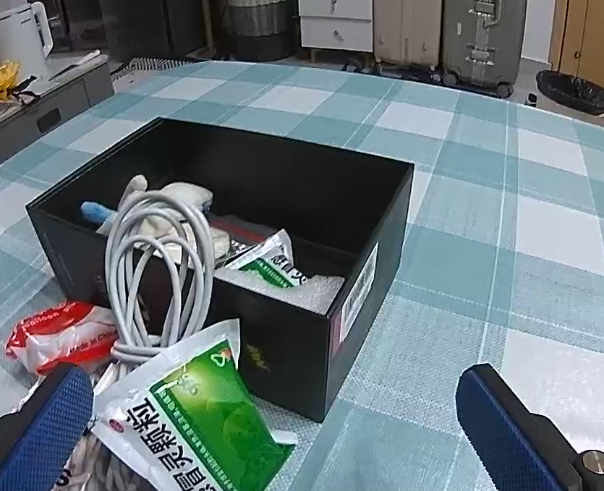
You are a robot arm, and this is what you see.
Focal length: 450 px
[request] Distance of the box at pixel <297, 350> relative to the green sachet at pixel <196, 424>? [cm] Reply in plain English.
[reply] Straight-line distance, the green sachet at pixel <196, 424> to the box at pixel <297, 350>: 4.7 centimeters.
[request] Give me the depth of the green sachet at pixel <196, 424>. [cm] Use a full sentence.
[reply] From the viewpoint of this photo, the green sachet at pixel <196, 424> is 13.8 centimeters away.
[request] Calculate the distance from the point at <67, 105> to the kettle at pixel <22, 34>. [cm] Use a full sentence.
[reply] The distance separating the point at <67, 105> and the kettle at pixel <22, 34> is roughly 24.7 centimeters.
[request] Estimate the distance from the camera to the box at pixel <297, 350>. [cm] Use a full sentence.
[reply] The range from the camera to the box at pixel <297, 350> is 16.2 centimeters.
